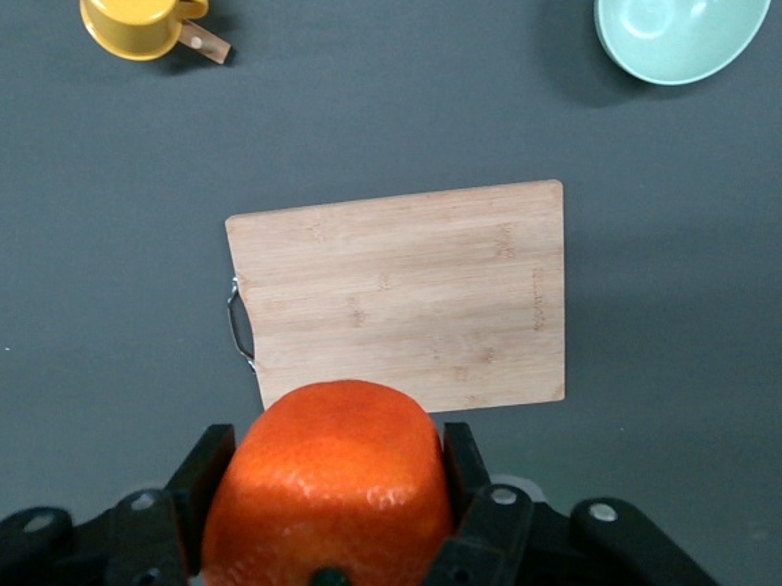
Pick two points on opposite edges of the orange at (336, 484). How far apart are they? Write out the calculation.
Actual size ≈ 5.5 cm
Edges: (220, 484), (445, 484)
Apparent size = 445 − 220 = 225 px
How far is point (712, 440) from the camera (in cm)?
59.3
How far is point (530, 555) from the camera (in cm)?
10.1
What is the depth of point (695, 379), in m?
0.57
